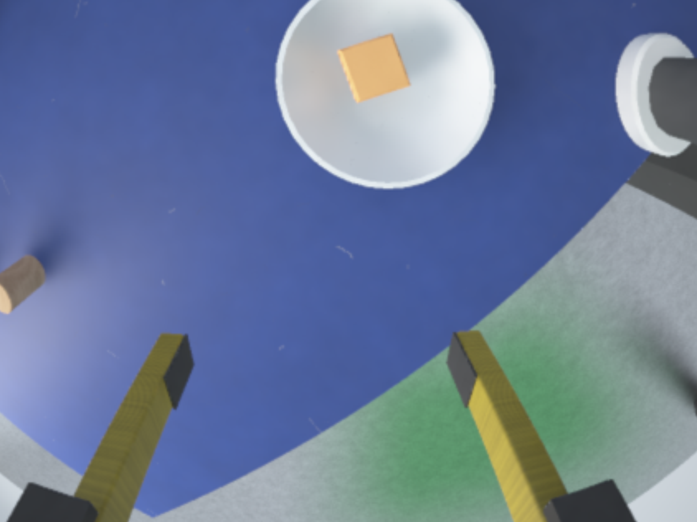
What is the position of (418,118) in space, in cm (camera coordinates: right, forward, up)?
(4.3, 21.3, 8.4)

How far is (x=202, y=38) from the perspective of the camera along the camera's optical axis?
0.190 meters

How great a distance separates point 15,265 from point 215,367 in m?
0.198

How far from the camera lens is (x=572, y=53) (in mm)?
196

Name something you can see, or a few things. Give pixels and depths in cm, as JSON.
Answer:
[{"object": "block", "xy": [374, 68], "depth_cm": 17.4}, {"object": "cylinder", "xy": [15, 283], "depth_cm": 22.1}, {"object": "bowl", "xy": [397, 121], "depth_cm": 21.4}]

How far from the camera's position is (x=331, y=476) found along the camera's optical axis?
180.4cm

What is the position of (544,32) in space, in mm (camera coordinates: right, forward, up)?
(129, 191, 142)

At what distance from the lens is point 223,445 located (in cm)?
34.9

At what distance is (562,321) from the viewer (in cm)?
138.8

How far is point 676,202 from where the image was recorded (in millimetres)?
775

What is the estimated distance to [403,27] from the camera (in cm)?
18.8

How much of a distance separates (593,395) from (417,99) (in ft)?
6.686

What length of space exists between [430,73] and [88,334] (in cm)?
34.9

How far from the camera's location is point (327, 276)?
262 mm
